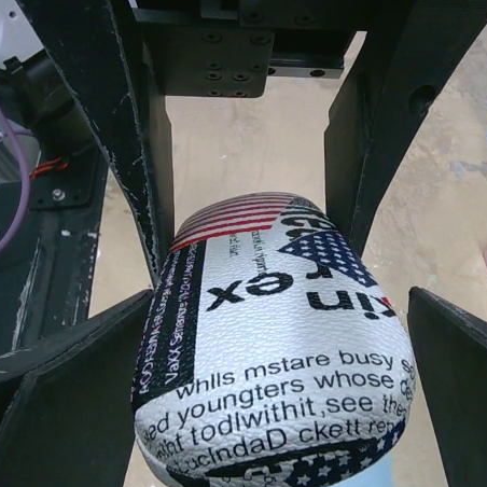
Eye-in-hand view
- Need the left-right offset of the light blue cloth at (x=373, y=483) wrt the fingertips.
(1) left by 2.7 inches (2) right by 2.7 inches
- 2
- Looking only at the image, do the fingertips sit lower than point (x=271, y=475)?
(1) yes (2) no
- 2
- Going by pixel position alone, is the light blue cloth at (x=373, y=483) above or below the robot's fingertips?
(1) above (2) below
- 2
